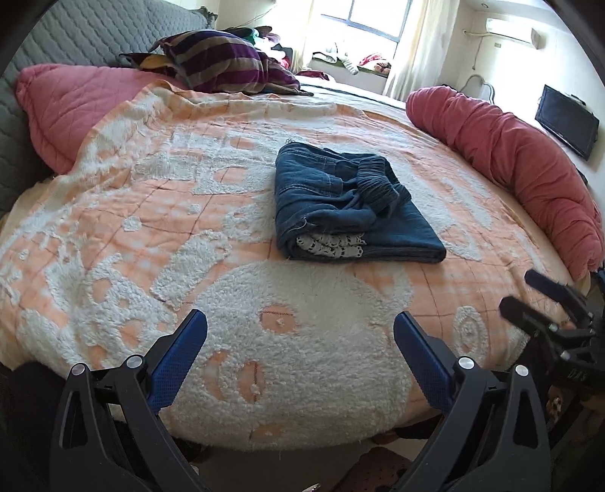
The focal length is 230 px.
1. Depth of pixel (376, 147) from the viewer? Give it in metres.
0.495
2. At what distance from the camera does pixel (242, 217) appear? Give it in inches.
9.4
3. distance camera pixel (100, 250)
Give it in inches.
6.2
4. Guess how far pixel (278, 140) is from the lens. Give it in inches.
16.4
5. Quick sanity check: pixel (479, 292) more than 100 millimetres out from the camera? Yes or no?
Yes
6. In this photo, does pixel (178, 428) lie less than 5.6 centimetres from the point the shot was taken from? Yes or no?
No
